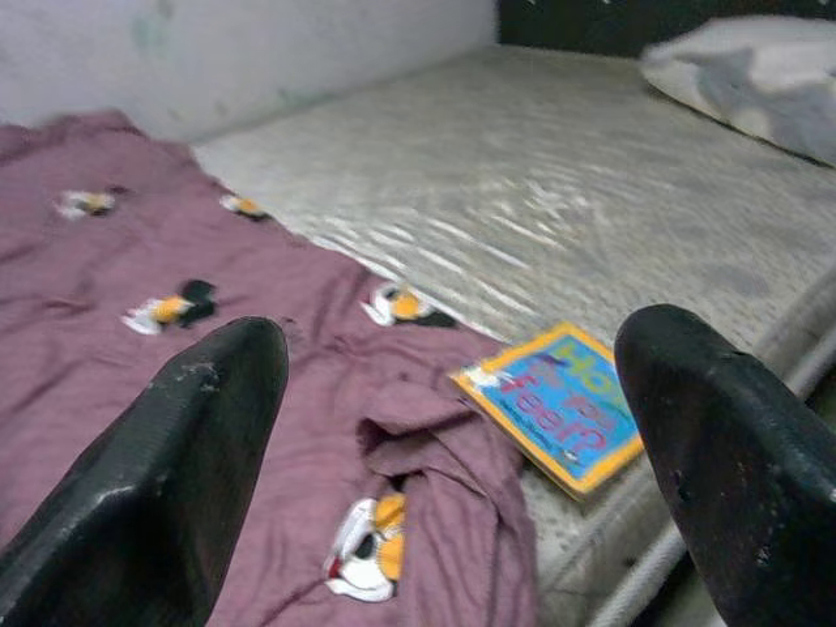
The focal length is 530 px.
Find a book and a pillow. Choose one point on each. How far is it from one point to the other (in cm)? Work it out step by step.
Book: pixel (550, 391), depth ≈ 52.1 cm
Pillow: pixel (759, 72), depth ≈ 98.7 cm
Difference in the image plane ≈ 72.7 cm
Depth difference = 98.7 − 52.1 = 46.6 cm
Total distance = √(difference in the image plane² + depth difference²) = √(72.7² + 46.6²) = 86.4 cm
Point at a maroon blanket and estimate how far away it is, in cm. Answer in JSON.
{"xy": [372, 412], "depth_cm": 44.4}
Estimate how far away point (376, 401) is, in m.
0.452
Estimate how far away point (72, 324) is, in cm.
71.6
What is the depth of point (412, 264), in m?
0.784
